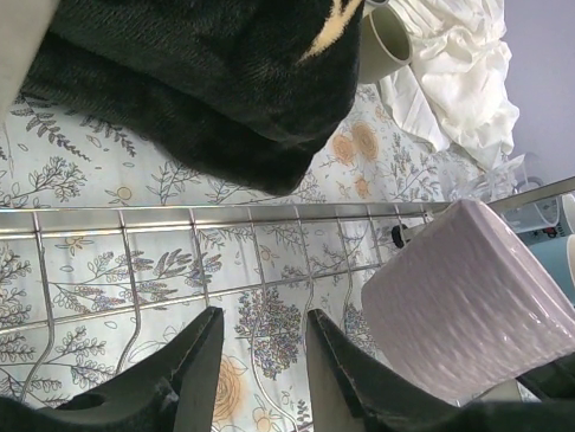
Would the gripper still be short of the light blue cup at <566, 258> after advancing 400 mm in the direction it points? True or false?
false

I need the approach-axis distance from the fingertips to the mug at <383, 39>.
371 mm

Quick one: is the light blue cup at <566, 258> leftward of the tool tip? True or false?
false

